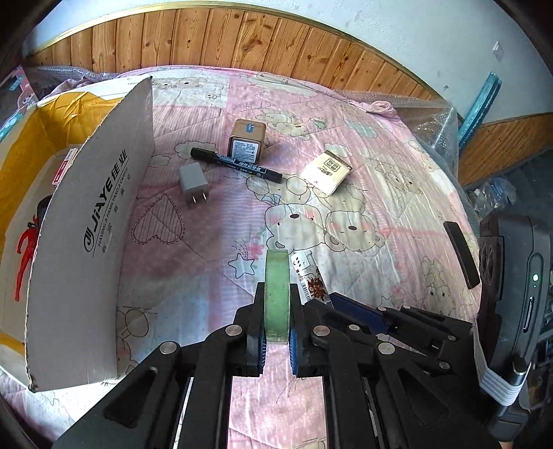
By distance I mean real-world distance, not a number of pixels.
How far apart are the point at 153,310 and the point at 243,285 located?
0.305ft

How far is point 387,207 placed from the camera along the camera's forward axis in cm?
34.0

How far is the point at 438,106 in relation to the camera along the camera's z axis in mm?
565

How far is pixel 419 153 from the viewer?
531 mm

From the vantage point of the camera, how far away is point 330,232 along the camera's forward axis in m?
0.270

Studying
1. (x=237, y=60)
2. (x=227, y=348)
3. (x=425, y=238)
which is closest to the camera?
(x=227, y=348)

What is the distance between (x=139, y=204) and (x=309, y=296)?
0.215 metres

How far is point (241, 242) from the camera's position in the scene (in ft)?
0.747

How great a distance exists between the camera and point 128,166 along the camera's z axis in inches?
6.78

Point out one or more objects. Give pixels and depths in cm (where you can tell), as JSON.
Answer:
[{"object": "brown tin", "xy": [246, 145], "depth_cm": 26.5}, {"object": "black marker", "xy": [238, 165], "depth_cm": 27.5}, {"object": "grey charger", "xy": [193, 182], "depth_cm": 22.8}, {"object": "tissue pack", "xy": [327, 171], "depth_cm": 29.7}, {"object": "open cardboard box", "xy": [90, 214]}, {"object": "small red-and-white pack", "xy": [64, 166]}]

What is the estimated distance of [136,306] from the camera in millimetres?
161

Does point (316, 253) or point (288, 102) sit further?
point (288, 102)

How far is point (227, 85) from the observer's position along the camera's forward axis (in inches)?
16.94

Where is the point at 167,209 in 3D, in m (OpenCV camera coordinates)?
(-0.127, -0.028, 0.222)

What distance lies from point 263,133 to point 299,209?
11.8 centimetres

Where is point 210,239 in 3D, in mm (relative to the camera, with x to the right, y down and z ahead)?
(-71, 6, 219)

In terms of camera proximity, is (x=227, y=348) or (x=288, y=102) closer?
(x=227, y=348)

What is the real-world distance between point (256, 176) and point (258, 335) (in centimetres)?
24.3
